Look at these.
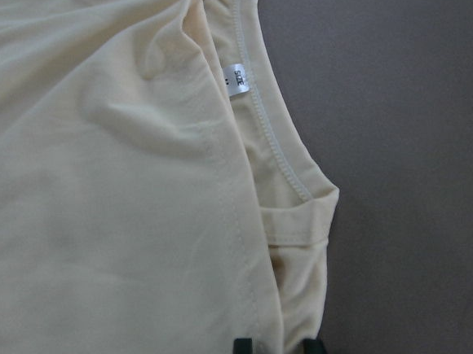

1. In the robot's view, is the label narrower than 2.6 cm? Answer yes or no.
Yes
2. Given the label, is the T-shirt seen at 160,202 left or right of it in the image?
Left
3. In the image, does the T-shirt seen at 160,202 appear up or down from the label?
Down
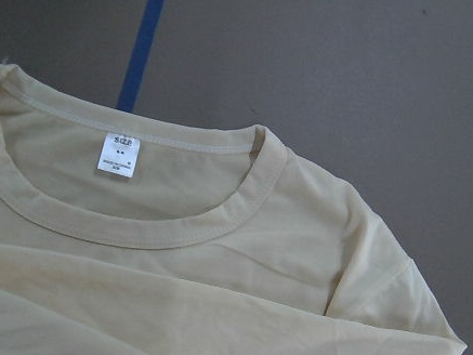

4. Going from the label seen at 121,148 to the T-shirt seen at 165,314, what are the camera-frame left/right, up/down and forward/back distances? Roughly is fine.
Right: 3 cm, down: 10 cm and back: 1 cm
